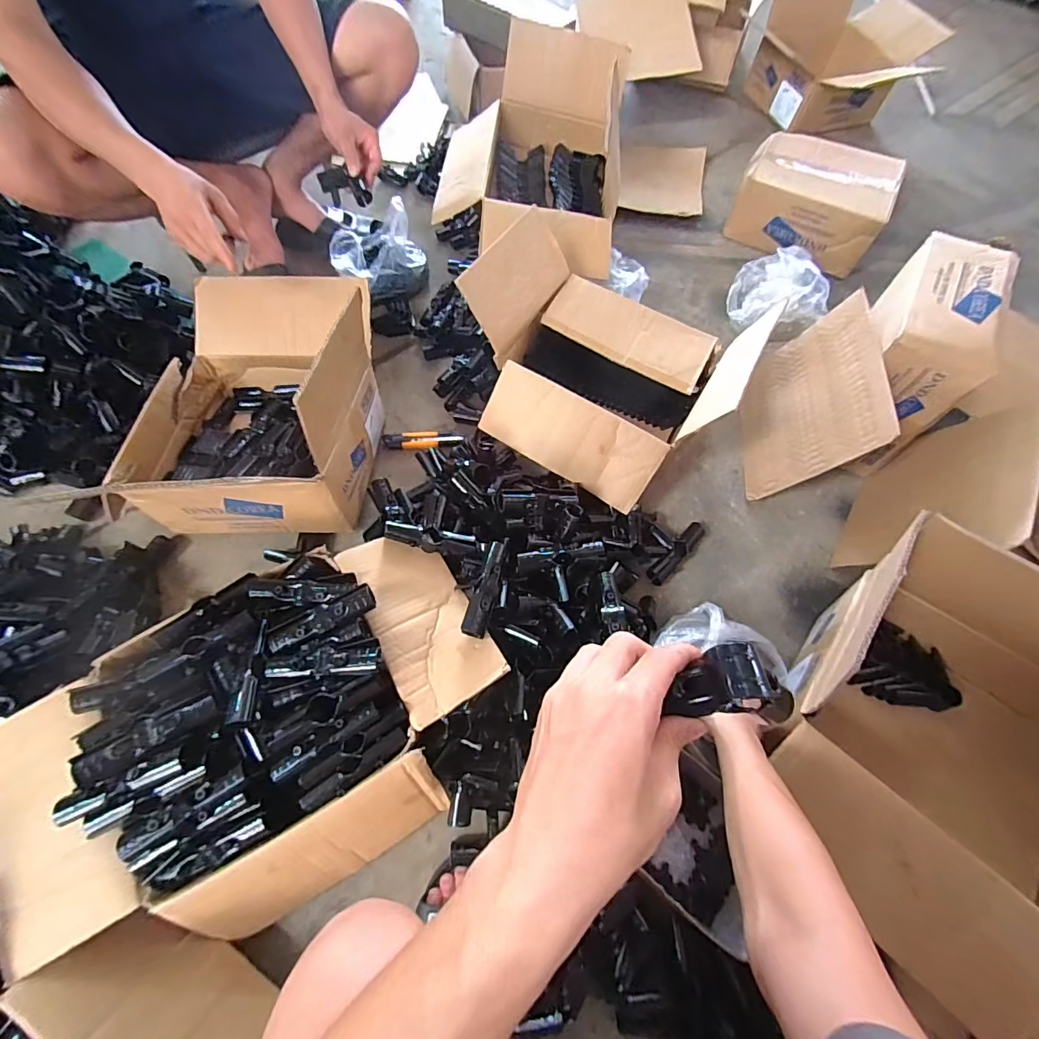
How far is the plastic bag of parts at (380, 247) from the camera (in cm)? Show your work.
Opposite edges: (343, 224), (384, 300)
Physical span ≈ 18.9 cm
Span in the image = √((384 - 343)² + (300 - 224)²) = 86 px
Focal length ≈ 470 px
Depth = focal length × physical span / span in the image = 470 × 18.9 / 86 = 103.3 cm
